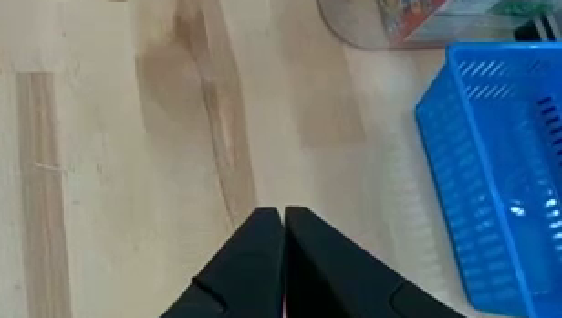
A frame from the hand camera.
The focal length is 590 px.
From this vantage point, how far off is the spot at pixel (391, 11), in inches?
The spot at pixel (391, 11) sits about 15.1 inches away.
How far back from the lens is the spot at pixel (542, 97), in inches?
That's 15.7 inches.
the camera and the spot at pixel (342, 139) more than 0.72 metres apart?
No.
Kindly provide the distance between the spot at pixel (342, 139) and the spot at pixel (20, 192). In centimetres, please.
Straight line: 18.0 centimetres.
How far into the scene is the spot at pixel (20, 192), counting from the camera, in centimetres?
It's roughly 28.0 centimetres from the lens.
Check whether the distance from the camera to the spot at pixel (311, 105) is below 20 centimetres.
No.
